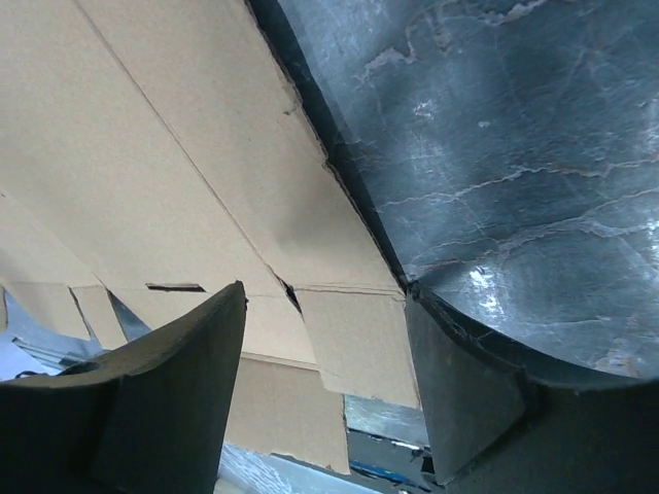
(1) What's the distance to the spot at pixel (583, 281) from the camera position? Measure in centimetres. Just the number.
Solution: 11.5
(2) The spot at pixel (429, 58) is how far from the camera? Measure in centimetres. Just the number.
Solution: 9.0
(3) What depth would a depth sensor at the camera report for the spot at pixel (111, 462)? Measure in centimetres. Just the number.
Solution: 6.3
(4) If you measured from the camera, would the spot at pixel (247, 180) or the spot at pixel (276, 75) be closer?
Solution: spot at pixel (276, 75)
(5) How far from the spot at pixel (247, 180) is the spot at pixel (429, 58)? Measure in centimetres. Just the number.
Solution: 7.5
(6) Distance of the spot at pixel (47, 317) relative to the spot at pixel (276, 75)? Measure in centimetres. Just the number.
Solution: 43.8
(7) The spot at pixel (168, 178) or the spot at pixel (47, 317): which one is farther away from the camera?
Solution: spot at pixel (47, 317)
(8) Please estimate how far the spot at pixel (111, 462) lies from the spot at pixel (583, 281). Measure in centimetres. Just the number.
Solution: 12.2
